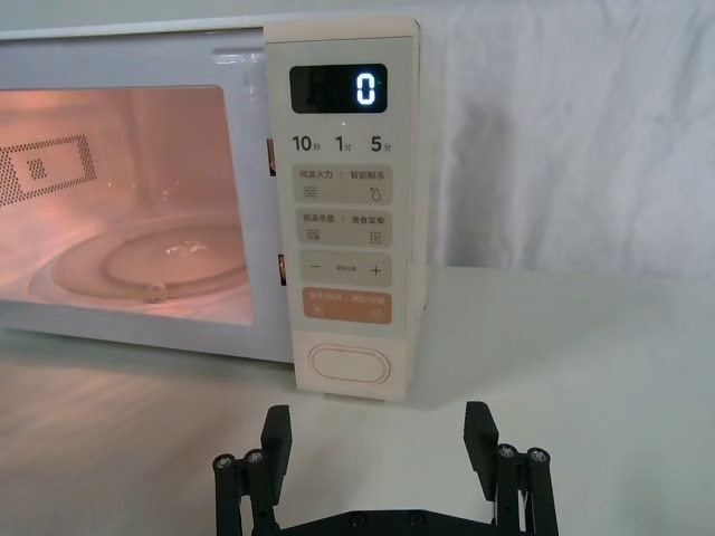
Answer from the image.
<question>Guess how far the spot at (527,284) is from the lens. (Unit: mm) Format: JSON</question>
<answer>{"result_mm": 505}</answer>
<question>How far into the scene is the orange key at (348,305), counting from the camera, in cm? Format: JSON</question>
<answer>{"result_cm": 28.6}</answer>
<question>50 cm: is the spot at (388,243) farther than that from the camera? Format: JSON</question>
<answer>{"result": false}</answer>
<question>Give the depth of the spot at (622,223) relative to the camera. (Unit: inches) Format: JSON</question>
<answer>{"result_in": 22.8}</answer>
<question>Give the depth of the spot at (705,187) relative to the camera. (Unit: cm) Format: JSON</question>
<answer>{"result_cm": 54.2}</answer>
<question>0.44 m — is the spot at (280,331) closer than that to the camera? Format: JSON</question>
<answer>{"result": true}</answer>
